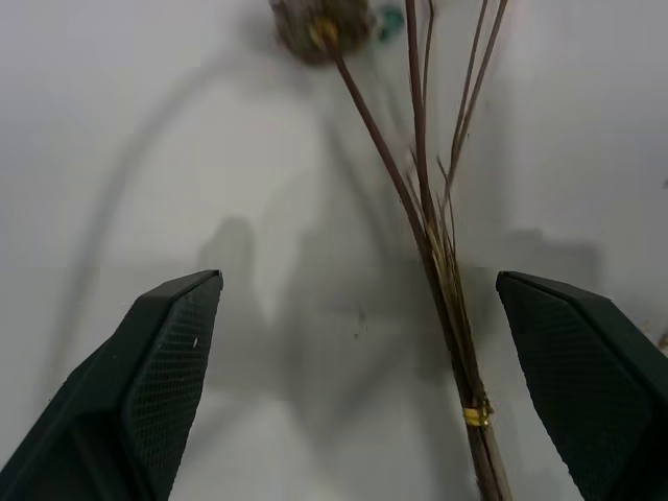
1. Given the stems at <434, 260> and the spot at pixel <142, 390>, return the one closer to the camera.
The spot at pixel <142, 390> is nearer the lens.
